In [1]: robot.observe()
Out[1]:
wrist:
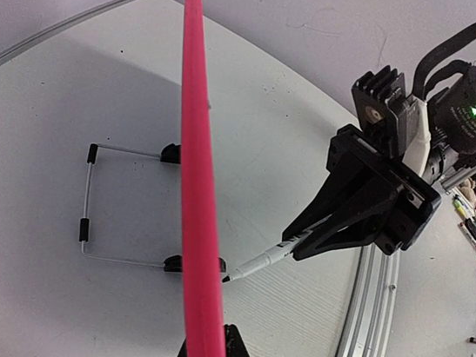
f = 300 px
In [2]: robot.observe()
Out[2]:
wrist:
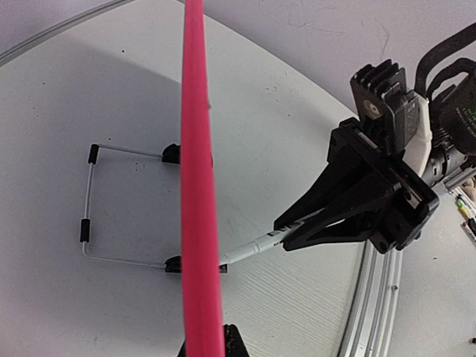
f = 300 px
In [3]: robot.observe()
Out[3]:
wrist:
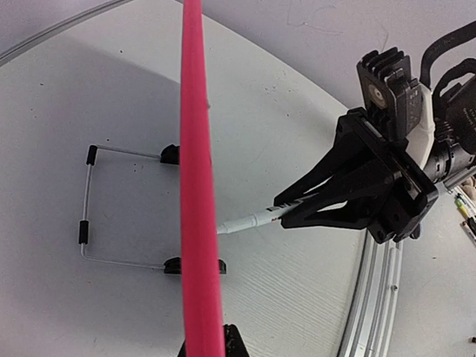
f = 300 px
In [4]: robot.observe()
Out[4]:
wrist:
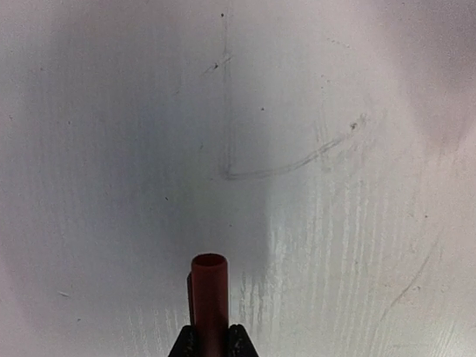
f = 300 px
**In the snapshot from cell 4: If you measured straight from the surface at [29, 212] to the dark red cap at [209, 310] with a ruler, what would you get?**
7.6 centimeters

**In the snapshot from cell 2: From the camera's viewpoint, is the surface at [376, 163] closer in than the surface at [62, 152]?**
yep

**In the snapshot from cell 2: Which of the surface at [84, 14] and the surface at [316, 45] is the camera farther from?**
the surface at [316, 45]

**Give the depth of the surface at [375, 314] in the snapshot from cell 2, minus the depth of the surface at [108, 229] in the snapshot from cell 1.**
8.5 centimeters

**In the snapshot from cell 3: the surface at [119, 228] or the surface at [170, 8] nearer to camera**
the surface at [119, 228]

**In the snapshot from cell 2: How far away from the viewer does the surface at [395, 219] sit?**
19.7 centimeters

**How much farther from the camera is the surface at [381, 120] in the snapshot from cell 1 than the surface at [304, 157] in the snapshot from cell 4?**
5.0 centimeters

